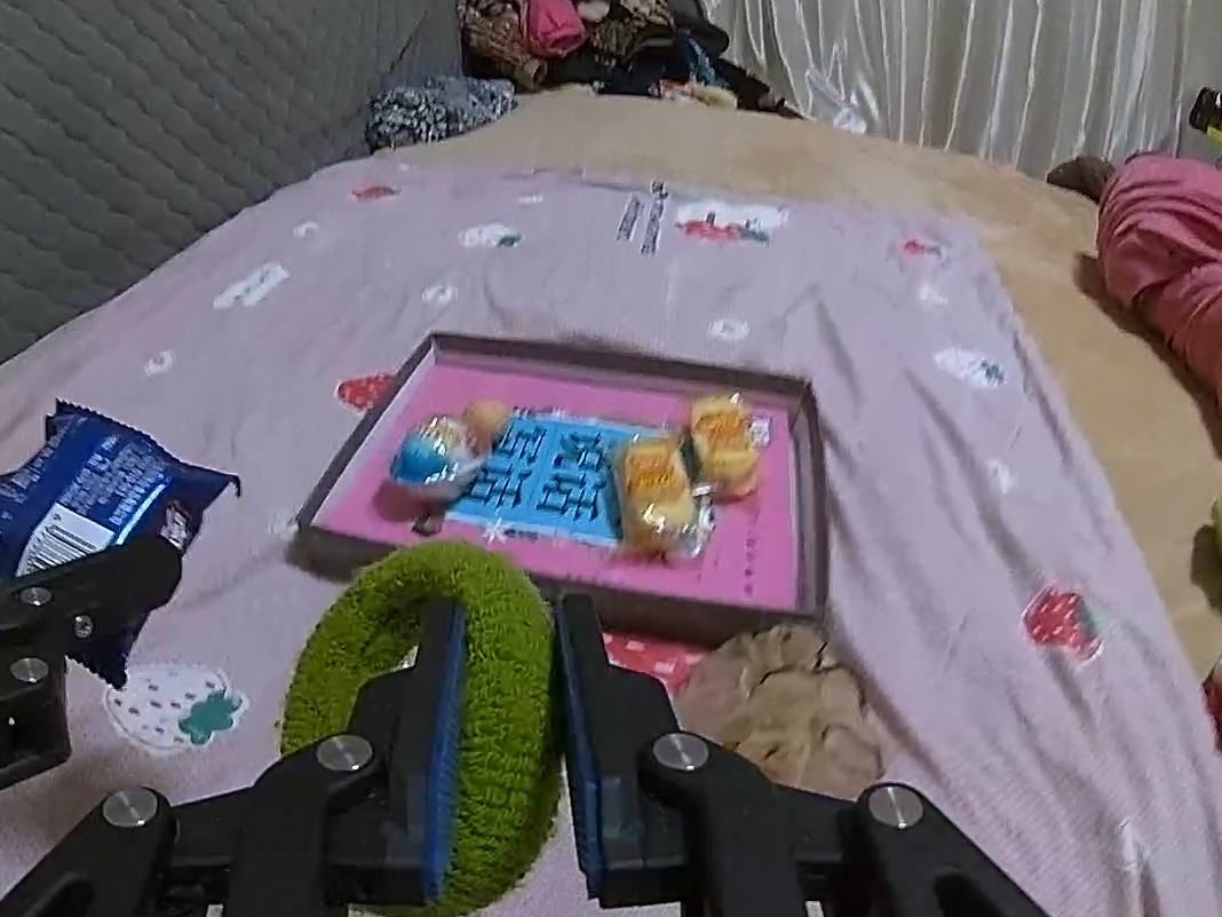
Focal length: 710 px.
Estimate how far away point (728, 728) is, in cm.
27.6
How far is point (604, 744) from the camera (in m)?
0.078
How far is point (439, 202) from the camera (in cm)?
88.1
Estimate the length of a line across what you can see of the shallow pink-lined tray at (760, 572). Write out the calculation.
Physical span ≈ 31.7 cm
Edge pixels: (341, 451), (824, 521)
Apparent span = sqrt((824 - 341)^2 + (521 - 451)^2) = 488 px
